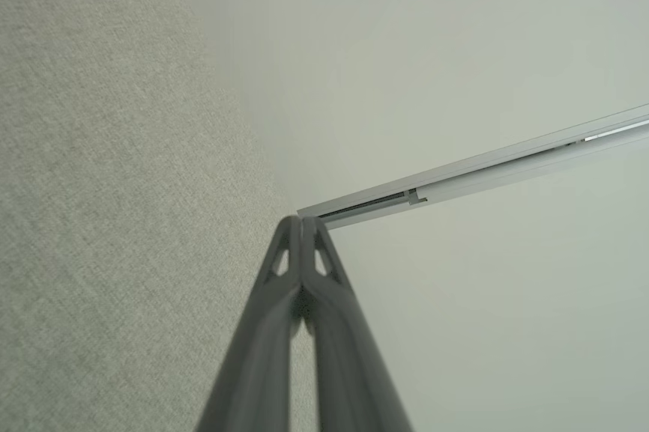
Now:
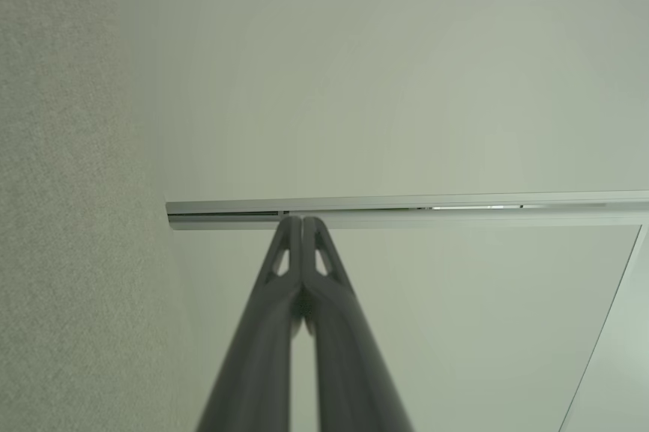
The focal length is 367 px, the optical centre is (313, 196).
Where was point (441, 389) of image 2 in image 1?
out of view
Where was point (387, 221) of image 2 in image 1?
[531, 169]
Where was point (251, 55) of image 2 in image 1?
[335, 45]
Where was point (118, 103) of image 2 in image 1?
[232, 124]
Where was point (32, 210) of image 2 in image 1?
[189, 228]
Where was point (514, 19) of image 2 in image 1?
out of view
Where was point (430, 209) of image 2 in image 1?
[583, 141]
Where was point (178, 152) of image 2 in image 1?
[295, 161]
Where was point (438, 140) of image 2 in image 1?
[570, 59]
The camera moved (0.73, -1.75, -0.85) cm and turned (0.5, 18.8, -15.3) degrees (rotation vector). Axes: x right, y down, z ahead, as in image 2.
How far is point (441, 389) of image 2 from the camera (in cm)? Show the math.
Match in image 1: out of view, so can't triangulate
Estimated depth ≈ 96.4 cm
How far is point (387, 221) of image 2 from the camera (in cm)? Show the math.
Match in image 1: (531, 169)
Lens distortion: small
Corrected for the turn = (531, 169) rotated by (-0.5, -18.8, 15.3) degrees = (391, 212)
Disparity in y = 212 − 221 = -9 px, too small to triangulate
Estimated depth ≈ 76.9 cm
